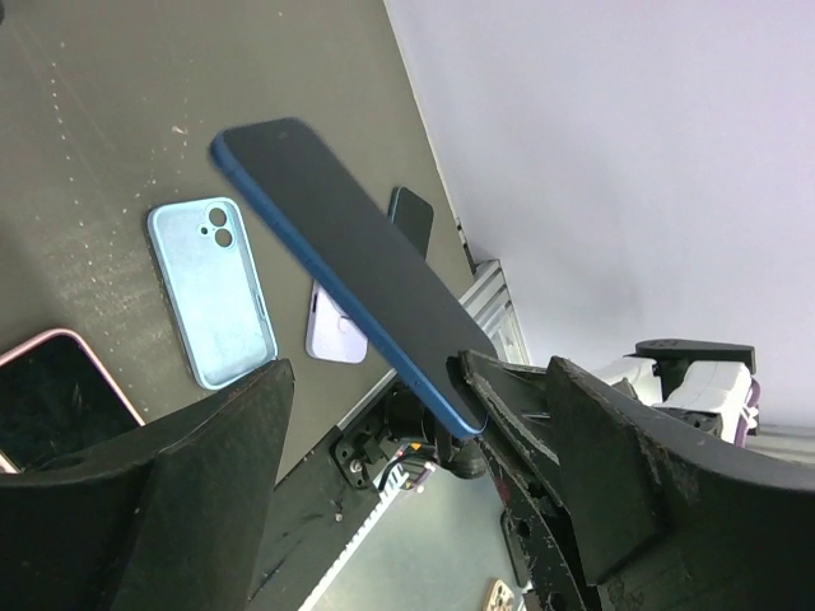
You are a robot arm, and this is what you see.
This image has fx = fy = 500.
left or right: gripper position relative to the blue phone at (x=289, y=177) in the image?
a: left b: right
b

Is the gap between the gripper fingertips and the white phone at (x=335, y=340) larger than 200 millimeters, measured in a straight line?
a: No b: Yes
b

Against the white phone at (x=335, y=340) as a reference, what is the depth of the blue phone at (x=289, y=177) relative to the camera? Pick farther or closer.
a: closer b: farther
a

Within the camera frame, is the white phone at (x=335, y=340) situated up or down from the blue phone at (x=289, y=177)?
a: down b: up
a

